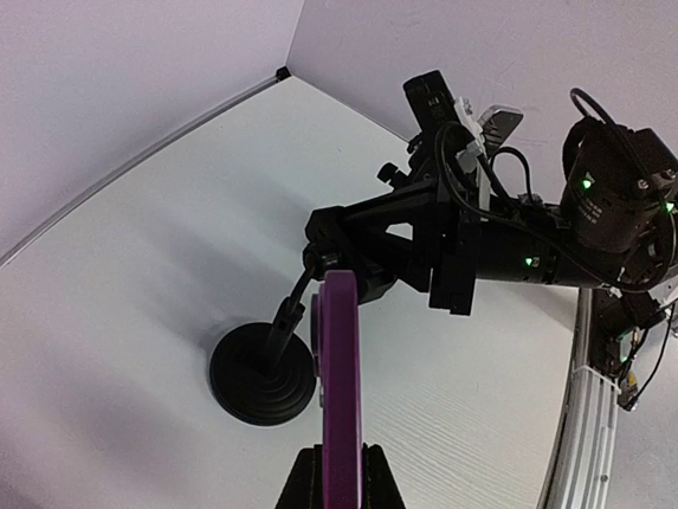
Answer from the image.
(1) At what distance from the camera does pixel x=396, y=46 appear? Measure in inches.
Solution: 26.4
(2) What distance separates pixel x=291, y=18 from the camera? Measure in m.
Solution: 0.692
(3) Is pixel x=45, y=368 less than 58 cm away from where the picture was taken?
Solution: Yes.
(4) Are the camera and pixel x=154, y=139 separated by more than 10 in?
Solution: Yes.
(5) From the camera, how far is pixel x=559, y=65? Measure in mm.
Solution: 554
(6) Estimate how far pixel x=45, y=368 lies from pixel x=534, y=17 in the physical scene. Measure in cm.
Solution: 82.1
